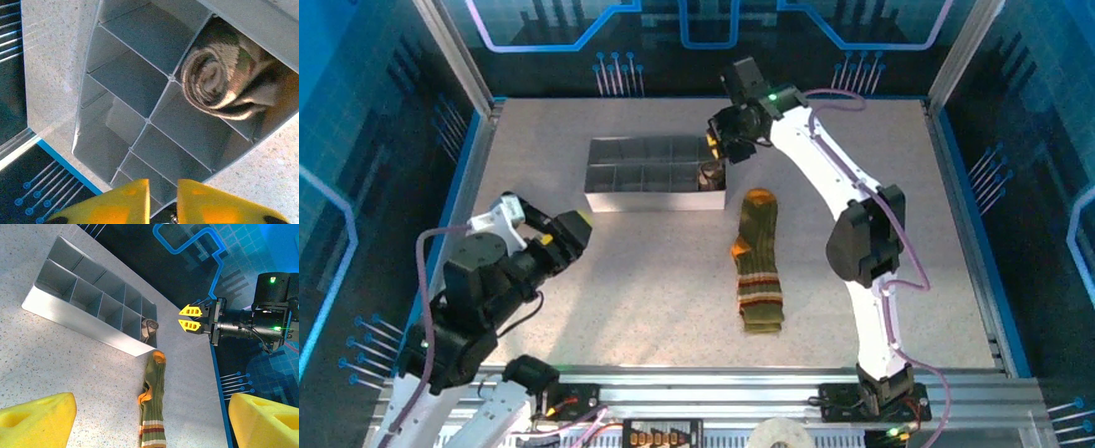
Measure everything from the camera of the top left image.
the beige-brown sock near column 226, row 79 gripper-relative location: 3.8 cm right, 2.1 cm up, 6.8 cm forward
